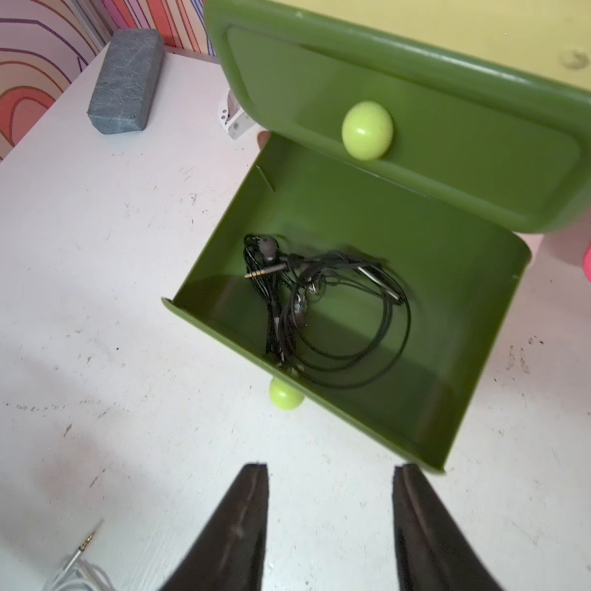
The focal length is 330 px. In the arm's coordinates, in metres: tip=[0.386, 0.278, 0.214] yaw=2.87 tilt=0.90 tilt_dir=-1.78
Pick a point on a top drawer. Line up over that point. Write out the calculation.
Top drawer: at (508, 142)
Going straight down, the gripper lands at: (357, 467)
Gap right in the picture ~ 0.069 m
Gap up in the picture ~ 0.116 m
Picture right, in the arm's axes = (cos(yaw), sin(yaw)) = (cos(2.87), sin(2.87)) = (-0.963, 0.268)
Picture up, in the arm's axes = (-sin(yaw), cos(yaw)) = (-0.268, -0.963)
Move = gap right * picture right + gap up * picture up = 0.069 * (-0.963, 0.268) + 0.116 * (-0.268, -0.963) = (-0.098, -0.093) m
Target = tip + move = (0.386, 0.278) + (-0.098, -0.093) = (0.288, 0.185) m
Length of the move = sqrt((-0.098)**2 + (-0.093)**2) = 0.135 m
Lined up to begin with (within 0.02 m)? 0.135 >= 0.02, so no
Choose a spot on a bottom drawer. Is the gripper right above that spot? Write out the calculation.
Bottom drawer: at (308, 200)
Going straight down, the gripper lands at: (357, 467)
Gap right in the picture ~ -0.035 m
Gap up in the picture ~ 0.189 m
Picture right, in the arm's axes = (cos(yaw), sin(yaw)) = (cos(2.87), sin(2.87)) = (-0.963, 0.268)
Picture up, in the arm's axes = (-sin(yaw), cos(yaw)) = (-0.268, -0.963)
Move = gap right * picture right + gap up * picture up = -0.035 * (-0.963, 0.268) + 0.189 * (-0.268, -0.963) = (-0.017, -0.191) m
Target = tip + move = (0.386, 0.278) + (-0.017, -0.191) = (0.369, 0.087) m
Length of the move = sqrt((-0.017)**2 + (-0.191)**2) = 0.192 m
Lined up (within 0.02 m)? 0.192 >= 0.02, so no
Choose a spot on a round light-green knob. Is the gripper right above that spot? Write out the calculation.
Round light-green knob: at (367, 124)
Going straight down, the gripper lands at: (357, 467)
Gap right in the picture ~ 0.013 m
Gap up in the picture ~ 0.135 m
Picture right, in the arm's axes = (cos(yaw), sin(yaw)) = (cos(2.87), sin(2.87)) = (-0.963, 0.268)
Picture up, in the arm's axes = (-sin(yaw), cos(yaw)) = (-0.268, -0.963)
Move = gap right * picture right + gap up * picture up = 0.013 * (-0.963, 0.268) + 0.135 * (-0.268, -0.963) = (-0.049, -0.127) m
Target = tip + move = (0.386, 0.278) + (-0.049, -0.127) = (0.337, 0.151) m
Length of the move = sqrt((-0.049)**2 + (-0.127)**2) = 0.136 m
Lined up (within 0.02 m)? 0.136 >= 0.02, so no
